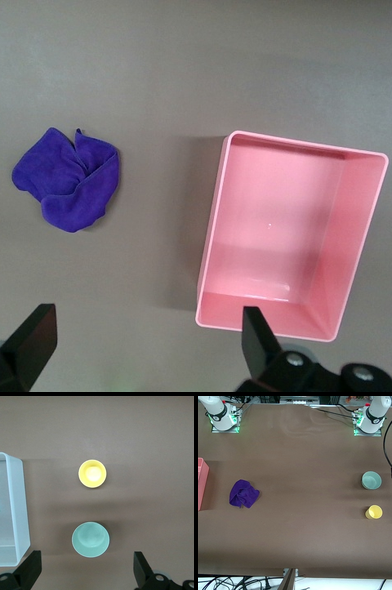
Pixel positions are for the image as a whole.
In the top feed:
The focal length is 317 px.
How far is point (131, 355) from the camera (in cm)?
65.4
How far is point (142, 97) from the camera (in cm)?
54.2
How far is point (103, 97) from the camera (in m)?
0.54
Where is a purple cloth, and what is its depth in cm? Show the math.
Pixel: (69, 179)
Opposite edges: (37, 142), (105, 208)
Apparent size = √((105 - 37)² + (208 - 142)²) = 95 px
Real size ≈ 16.6 cm
Depth = focal length × real size / apparent size = 317 × 16.6 / 95 = 55.4 cm
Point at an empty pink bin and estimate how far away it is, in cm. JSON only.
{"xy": [207, 246], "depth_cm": 51.3}
